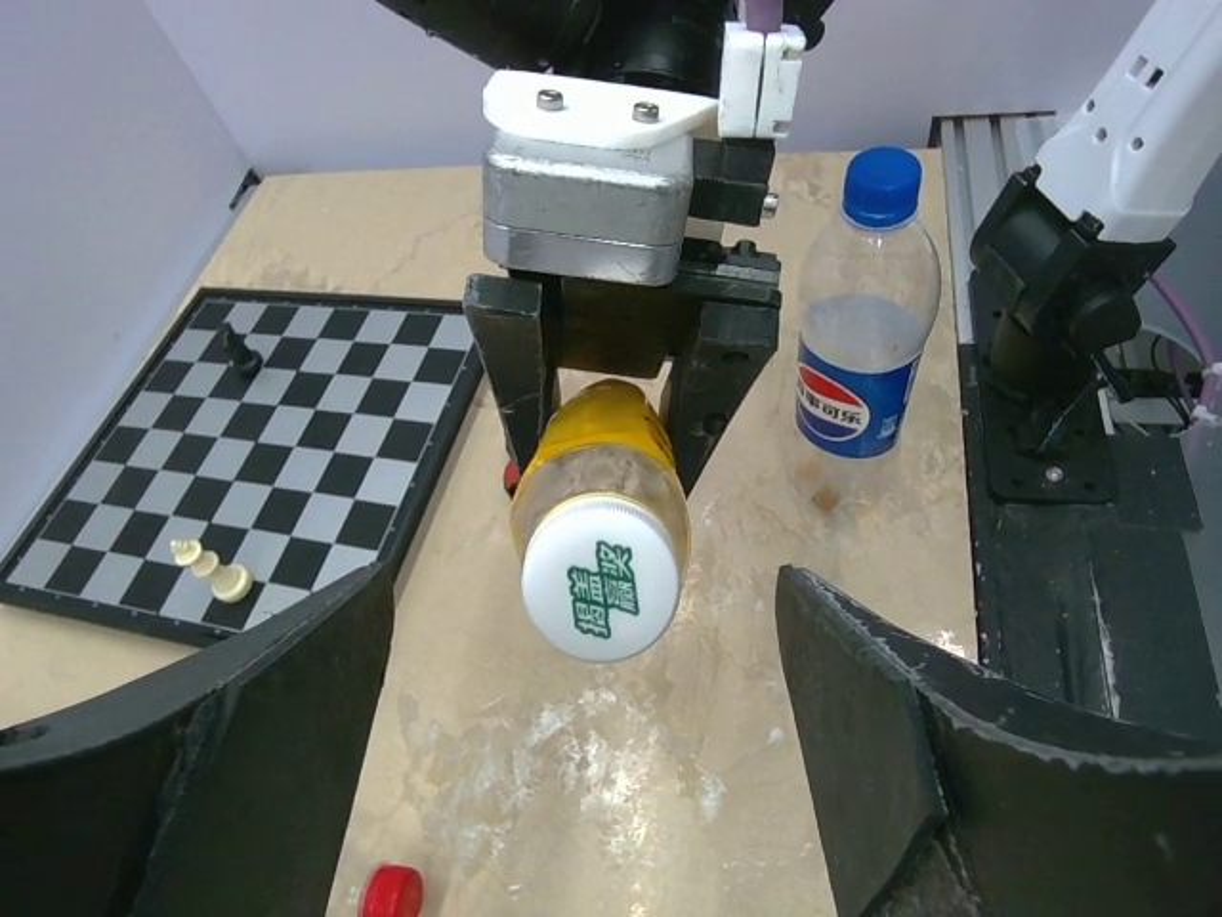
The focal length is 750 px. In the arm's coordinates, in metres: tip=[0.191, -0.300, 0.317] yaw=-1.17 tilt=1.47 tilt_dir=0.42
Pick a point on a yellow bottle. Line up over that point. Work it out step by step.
Yellow bottle: pixel (600, 507)
Spot straight below the gripper: (582, 587)
Gap right in the image ≈ 0.007 m
Gap up in the image ≈ 0.008 m
Image right, in the arm's axes = (cos(yaw), sin(yaw)) = (cos(-1.17), sin(-1.17)) = (0.390, -0.921)
Image up, in the arm's axes = (-sin(yaw), cos(yaw)) = (0.921, 0.390)
Move = gap right × image right + gap up × image up = 0.007 × (0.390, -0.921) + 0.008 × (0.921, 0.390) = (0.010, -0.003) m
New position = tip + move = (0.191, -0.300) + (0.010, -0.003) = (0.201, -0.303) m
Length of the move = √(0.010² + (-0.003)²) = 0.010 m
Lined up to begin with (within 0.02 m)? 0.010 < 0.02, so yes
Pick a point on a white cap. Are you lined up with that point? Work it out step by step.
White cap: pixel (600, 562)
Spot straight below the gripper: (582, 587)
Gap right in the image ≈ 0.007 m
Gap up in the image ≈ -0.002 m
Image right, in the arm's axes = (cos(yaw), sin(yaw)) = (cos(-1.17), sin(-1.17)) = (0.390, -0.921)
Image up, in the arm's axes = (-sin(yaw), cos(yaw)) = (0.921, 0.390)
Move = gap right × image right + gap up × image up = 0.007 × (0.390, -0.921) + (-0.002) × (0.921, 0.390) = (0.001, -0.007) m
New position = tip + move = (0.191, -0.300) + (0.001, -0.007) = (0.192, -0.307) m
Length of the move = √(0.001² + (-0.007)²) = 0.007 m
Lined up (within 0.02 m)? 0.007 < 0.02, so yes
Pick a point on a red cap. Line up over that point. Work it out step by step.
Red cap: pixel (396, 887)
Spot straight below the gripper: (582, 587)
Gap right in the image ≈ -0.158 m
Gap up in the image ≈ -0.023 m
Image right, in the arm's axes = (cos(yaw), sin(yaw)) = (cos(-1.17), sin(-1.17)) = (0.390, -0.921)
Image up, in the arm's axes = (-sin(yaw), cos(yaw)) = (0.921, 0.390)
Move = gap right × image right + gap up × image up = -0.158 × (0.390, -0.921) + (-0.023) × (0.921, 0.390) = (-0.083, 0.137) m
New position = tip + move = (0.191, -0.300) + (-0.083, 0.137) = (0.108, -0.163) m
Length of the move = √((-0.083)² + 0.137²) = 0.160 m
Lined up to begin with (within 0.02 m)? 0.160 ≥ 0.02, so no
